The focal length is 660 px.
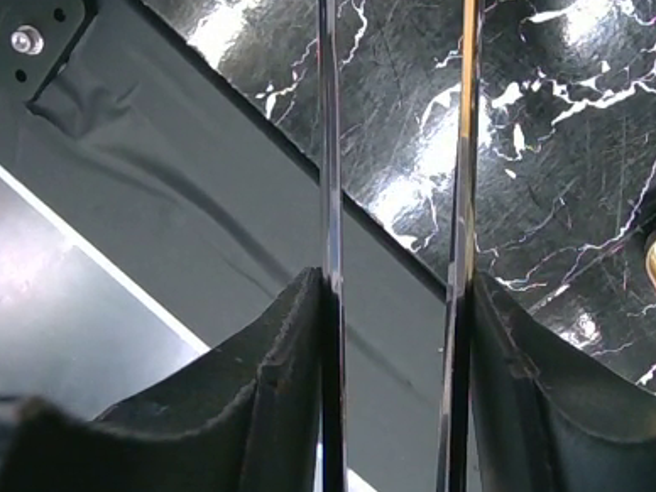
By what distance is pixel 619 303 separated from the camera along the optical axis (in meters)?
0.307

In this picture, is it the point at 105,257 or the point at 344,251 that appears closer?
the point at 344,251

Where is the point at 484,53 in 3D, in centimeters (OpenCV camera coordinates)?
(6.7, -8.3, 27.5)

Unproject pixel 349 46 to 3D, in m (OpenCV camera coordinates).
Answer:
(0.010, -0.089, 0.291)

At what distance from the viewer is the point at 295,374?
0.321ft

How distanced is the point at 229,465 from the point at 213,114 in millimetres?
274

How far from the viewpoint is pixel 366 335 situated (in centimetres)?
35.2

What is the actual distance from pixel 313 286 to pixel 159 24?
0.732 ft

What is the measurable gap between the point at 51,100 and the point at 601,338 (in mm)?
298

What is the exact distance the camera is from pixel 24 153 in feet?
1.182

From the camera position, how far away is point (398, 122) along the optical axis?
0.299 metres

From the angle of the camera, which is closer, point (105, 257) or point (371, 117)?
point (371, 117)

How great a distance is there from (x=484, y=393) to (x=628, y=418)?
0.144 ft

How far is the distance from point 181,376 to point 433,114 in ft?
0.739

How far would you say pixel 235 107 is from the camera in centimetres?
31.8

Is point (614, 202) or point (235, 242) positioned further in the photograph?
point (235, 242)

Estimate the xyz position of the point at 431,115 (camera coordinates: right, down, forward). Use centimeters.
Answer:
(4.7, -5.9, 29.4)

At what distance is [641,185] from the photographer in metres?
0.279

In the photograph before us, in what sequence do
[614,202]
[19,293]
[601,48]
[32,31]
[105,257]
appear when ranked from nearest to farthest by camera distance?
[601,48] < [614,202] < [32,31] < [105,257] < [19,293]

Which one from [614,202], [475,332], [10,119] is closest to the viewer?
[475,332]

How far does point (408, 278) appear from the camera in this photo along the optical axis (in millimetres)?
332

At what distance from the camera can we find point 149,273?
14.65 inches

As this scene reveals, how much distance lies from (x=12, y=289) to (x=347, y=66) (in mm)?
244
